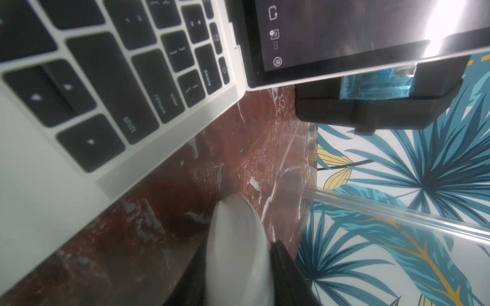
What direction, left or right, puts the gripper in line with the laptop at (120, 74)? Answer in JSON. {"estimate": "left"}
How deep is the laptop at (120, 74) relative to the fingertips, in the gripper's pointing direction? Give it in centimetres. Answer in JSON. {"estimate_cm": 1.5}
